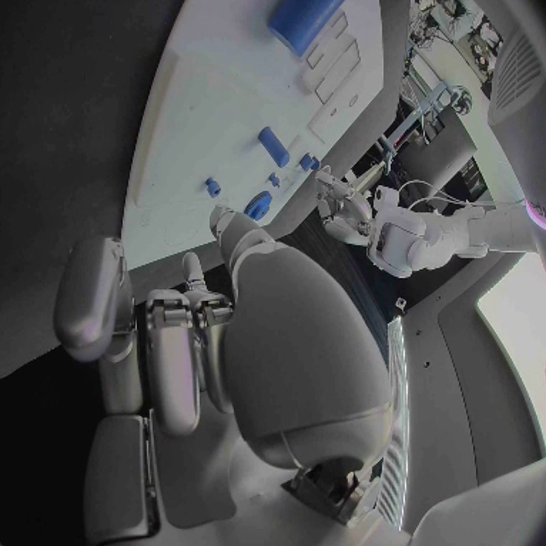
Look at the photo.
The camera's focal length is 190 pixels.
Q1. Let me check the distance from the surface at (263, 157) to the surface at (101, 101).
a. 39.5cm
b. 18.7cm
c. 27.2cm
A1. b.

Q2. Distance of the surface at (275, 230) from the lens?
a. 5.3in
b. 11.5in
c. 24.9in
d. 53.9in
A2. c.

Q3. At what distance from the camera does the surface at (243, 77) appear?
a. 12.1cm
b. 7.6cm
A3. a.

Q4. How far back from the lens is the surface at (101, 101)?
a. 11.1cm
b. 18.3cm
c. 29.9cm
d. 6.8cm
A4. d.

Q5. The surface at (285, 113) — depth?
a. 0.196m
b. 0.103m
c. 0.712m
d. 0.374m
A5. a.

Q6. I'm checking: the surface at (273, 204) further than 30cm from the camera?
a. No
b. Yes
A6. b.

